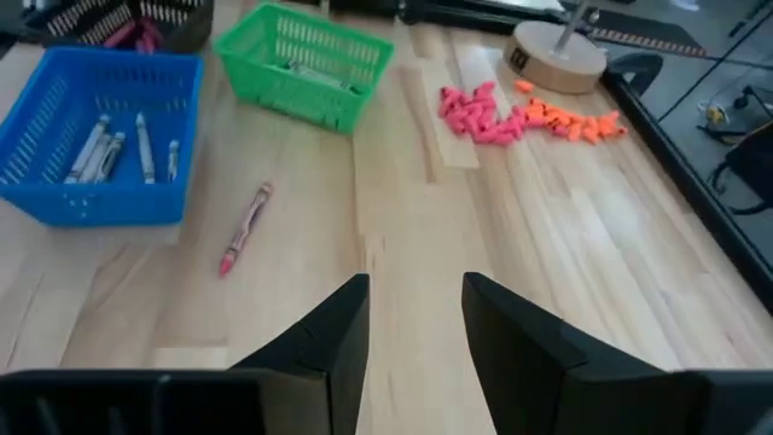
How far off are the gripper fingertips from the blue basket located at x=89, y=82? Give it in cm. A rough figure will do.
That's about 37 cm.

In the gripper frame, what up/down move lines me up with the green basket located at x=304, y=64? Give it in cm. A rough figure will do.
It's 6 cm up in the gripper's frame.

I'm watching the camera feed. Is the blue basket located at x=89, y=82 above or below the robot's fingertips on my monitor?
In the picture, the blue basket located at x=89, y=82 is above the robot's fingertips.

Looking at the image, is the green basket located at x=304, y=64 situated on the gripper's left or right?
Hmm, left.

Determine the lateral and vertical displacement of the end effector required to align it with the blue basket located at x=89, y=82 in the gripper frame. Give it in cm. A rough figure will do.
It's 26 cm left and 5 cm up.

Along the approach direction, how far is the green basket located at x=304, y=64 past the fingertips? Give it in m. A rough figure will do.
Close to 0.39 m.

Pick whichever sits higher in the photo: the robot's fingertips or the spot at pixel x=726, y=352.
The robot's fingertips are higher in the photo.

